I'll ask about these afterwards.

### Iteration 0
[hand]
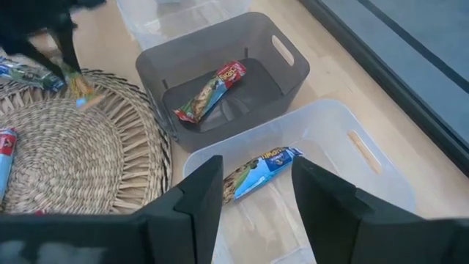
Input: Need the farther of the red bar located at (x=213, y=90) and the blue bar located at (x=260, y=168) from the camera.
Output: That would be the red bar.

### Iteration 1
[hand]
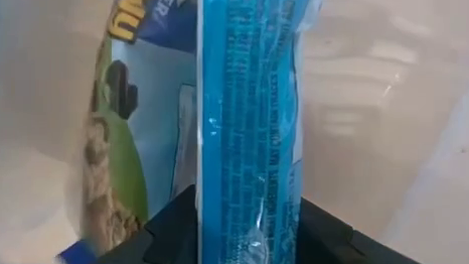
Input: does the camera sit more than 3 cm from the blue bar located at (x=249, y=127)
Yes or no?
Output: Yes
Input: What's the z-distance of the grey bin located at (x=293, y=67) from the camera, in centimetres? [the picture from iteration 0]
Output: Depth: 33.1 cm.
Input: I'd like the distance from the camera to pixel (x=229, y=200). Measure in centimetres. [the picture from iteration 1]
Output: About 7.7 cm from the camera.
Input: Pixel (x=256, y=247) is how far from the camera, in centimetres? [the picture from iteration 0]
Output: It's about 27.7 cm away.
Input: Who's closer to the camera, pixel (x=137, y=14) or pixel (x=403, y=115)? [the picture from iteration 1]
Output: Pixel (x=137, y=14).
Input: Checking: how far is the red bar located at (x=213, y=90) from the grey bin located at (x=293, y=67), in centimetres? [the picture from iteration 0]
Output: Looks like 11.9 cm.
